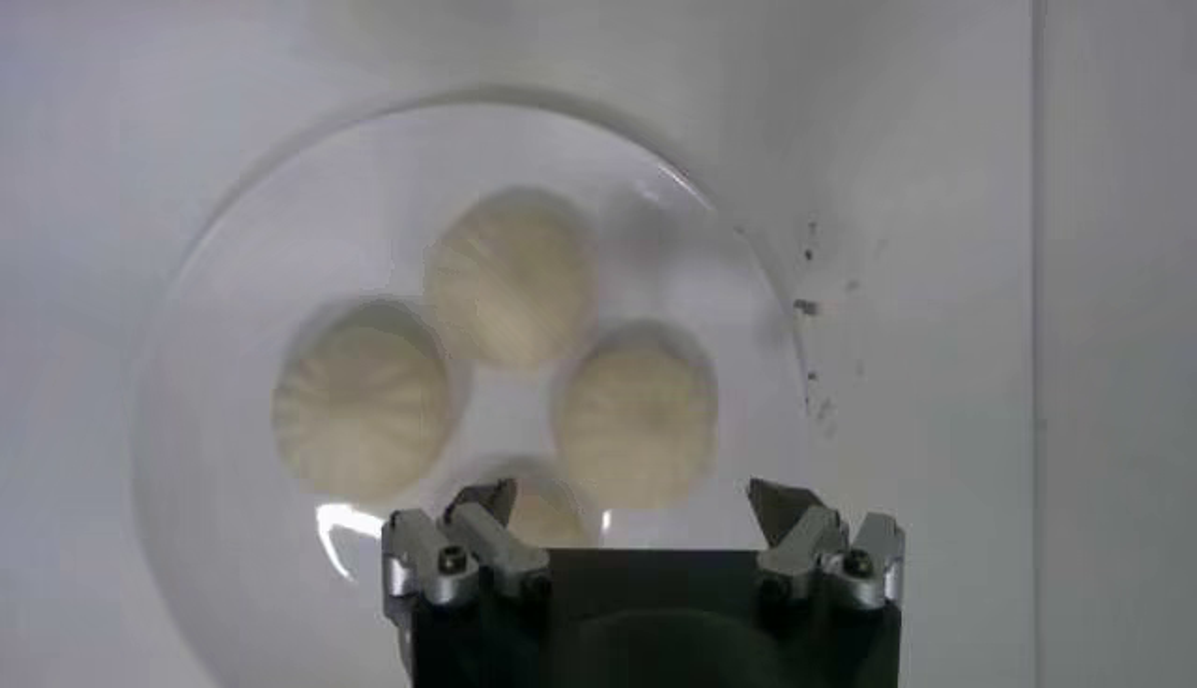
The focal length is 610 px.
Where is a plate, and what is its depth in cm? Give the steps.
Pixel: (259, 548)
Endpoints: (135, 497), (757, 258)
Span in pixels = √((757 − 135)² + (497 − 258)²) = 666 px
Physical span ≈ 31.0 cm
Distance = focal length × physical span ÷ span in pixels = 610 × 31.0 ÷ 666 = 28.4 cm
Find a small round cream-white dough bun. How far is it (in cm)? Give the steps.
Pixel: (360, 414)
Endpoints: (273, 393), (445, 433)
Span in pixels = √((445 − 273)² + (433 − 393)²) = 177 px
Physical span ≈ 8.1 cm
Distance = focal length × physical span ÷ span in pixels = 610 × 8.1 ÷ 177 = 27.9 cm
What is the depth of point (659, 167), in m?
0.298
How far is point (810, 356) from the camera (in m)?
0.336
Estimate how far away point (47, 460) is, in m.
0.276
